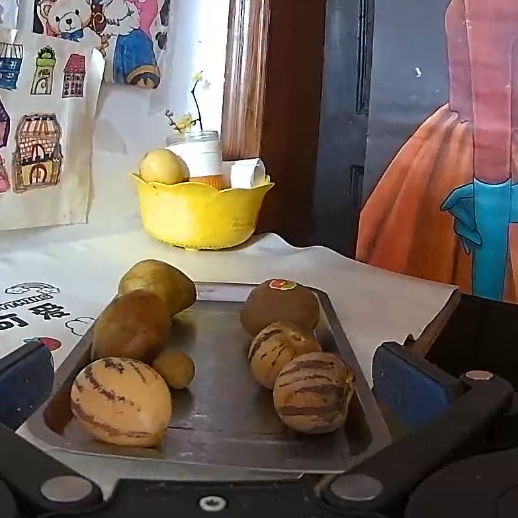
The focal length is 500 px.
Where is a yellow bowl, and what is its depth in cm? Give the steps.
Pixel: (182, 214)
Endpoints: (140, 211), (258, 214)
Size in the image = sqrt((258 - 140)^2 + (214 - 211)^2) = 118 px
True size: about 16.5 cm
Distance = focal length * true size / size in the image = 500 * 16.5 / 118 = 69.9 cm
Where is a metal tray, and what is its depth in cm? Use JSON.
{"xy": [223, 420], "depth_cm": 28.4}
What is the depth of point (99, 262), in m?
0.61
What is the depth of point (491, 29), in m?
0.74
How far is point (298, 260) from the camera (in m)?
0.68
